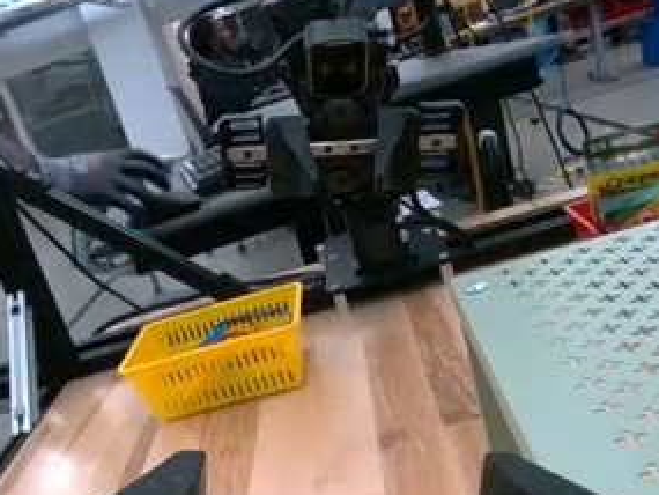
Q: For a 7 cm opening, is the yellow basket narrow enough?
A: No
